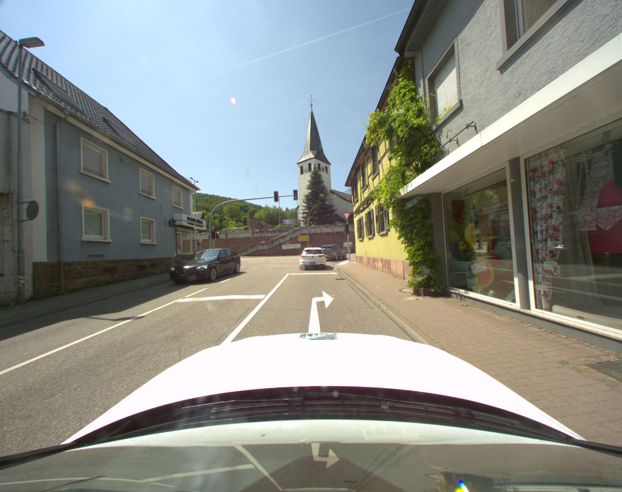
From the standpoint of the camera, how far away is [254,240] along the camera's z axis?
46.7 m

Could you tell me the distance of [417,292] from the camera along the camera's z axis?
6092mm

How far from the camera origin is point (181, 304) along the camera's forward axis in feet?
21.3

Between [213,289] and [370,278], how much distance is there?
613 centimetres

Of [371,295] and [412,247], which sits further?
[371,295]

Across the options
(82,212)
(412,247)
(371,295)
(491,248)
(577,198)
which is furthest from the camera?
(82,212)

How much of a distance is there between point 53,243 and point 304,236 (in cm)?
3583

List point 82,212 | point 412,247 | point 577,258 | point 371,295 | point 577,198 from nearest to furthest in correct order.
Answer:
1. point 577,198
2. point 577,258
3. point 412,247
4. point 371,295
5. point 82,212

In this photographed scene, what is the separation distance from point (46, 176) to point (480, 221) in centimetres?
1363

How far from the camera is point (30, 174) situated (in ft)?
24.9

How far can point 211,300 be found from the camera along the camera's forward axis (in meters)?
6.69

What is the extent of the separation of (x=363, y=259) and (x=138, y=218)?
1342cm

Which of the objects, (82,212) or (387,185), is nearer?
(387,185)

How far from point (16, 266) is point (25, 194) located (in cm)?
222

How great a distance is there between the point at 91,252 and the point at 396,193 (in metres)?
12.1

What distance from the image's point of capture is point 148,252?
13.3 meters

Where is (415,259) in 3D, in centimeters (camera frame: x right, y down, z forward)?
(257, 36, 595)

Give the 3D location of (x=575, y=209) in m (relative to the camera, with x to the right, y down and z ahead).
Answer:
(3.78, -0.50, 3.38)

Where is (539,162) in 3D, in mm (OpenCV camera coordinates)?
(3431, -1240, 3560)

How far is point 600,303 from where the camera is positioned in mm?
3467

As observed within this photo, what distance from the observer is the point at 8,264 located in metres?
7.10

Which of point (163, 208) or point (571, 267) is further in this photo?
point (163, 208)

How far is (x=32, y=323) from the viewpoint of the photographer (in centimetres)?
560
